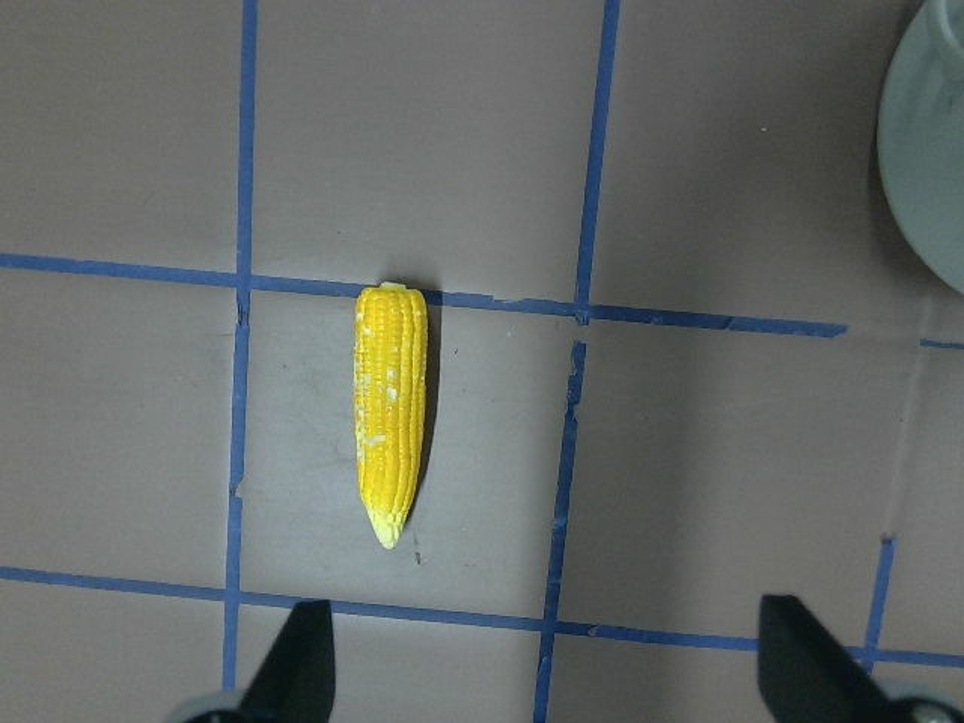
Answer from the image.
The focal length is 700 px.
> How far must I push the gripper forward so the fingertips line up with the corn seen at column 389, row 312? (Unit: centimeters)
31.0
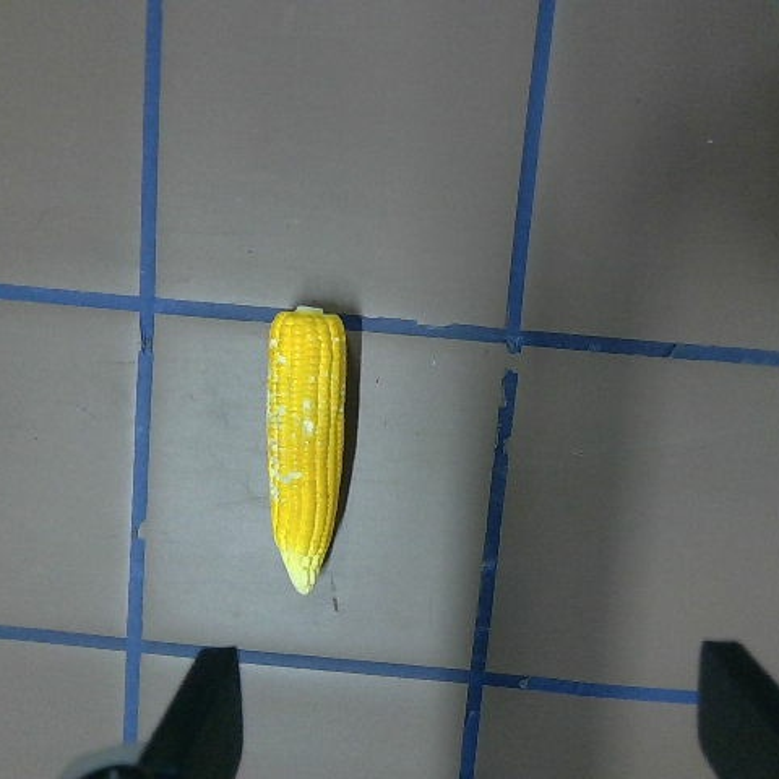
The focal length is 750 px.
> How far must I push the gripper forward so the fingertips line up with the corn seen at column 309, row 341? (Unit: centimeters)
30.8
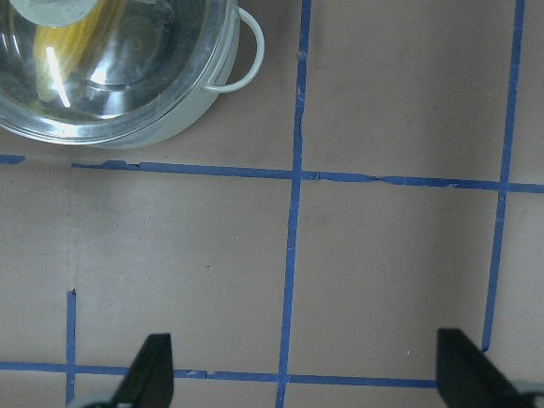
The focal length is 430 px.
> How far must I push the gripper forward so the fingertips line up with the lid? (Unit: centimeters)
27.6
